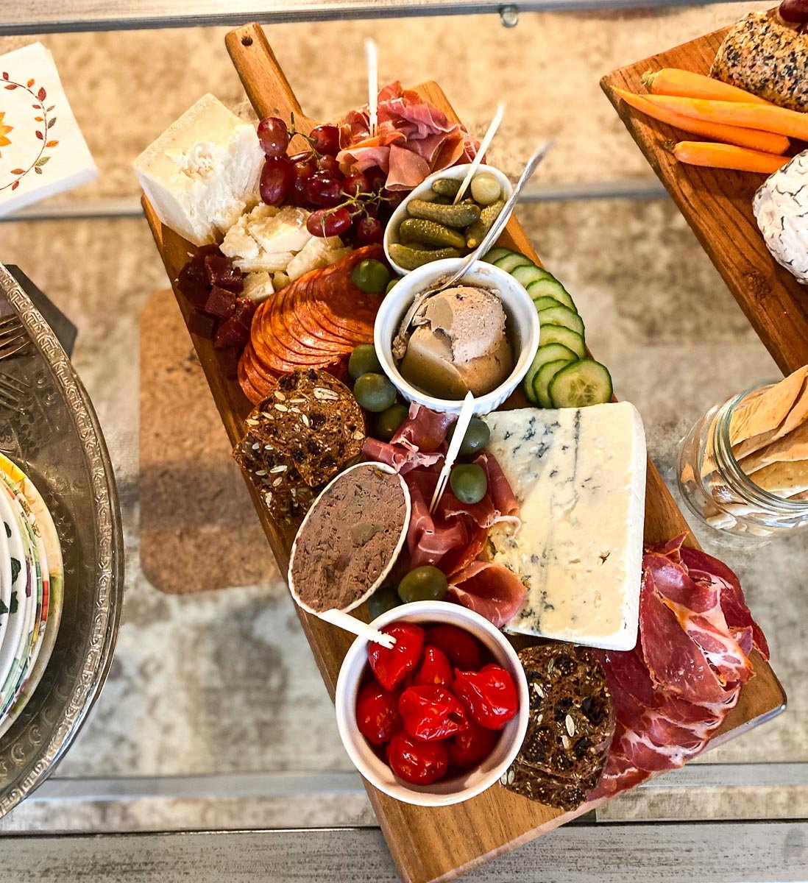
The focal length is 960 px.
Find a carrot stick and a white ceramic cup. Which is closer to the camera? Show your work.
Carrot stick: at (708, 128), depth ≈ 55.6 cm
White ceramic cup: at (368, 753), depth ≈ 39.7 cm
Compare the depths: 39.7 < 55.6
Closer: white ceramic cup
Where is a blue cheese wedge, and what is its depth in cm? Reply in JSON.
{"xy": [574, 520], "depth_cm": 43.8}
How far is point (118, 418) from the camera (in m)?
0.631
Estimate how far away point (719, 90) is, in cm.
55.6
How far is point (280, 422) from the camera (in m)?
0.439
